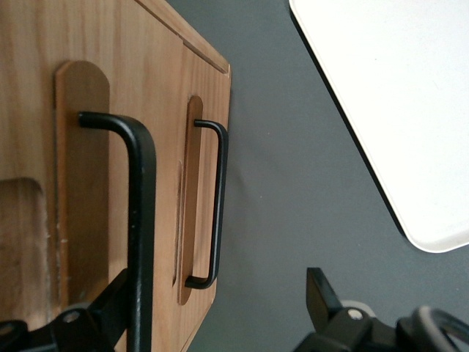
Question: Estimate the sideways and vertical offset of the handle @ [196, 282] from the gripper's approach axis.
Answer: left: 3.4 centimeters and down: 7.1 centimeters

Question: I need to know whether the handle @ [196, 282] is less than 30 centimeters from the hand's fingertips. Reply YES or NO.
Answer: YES

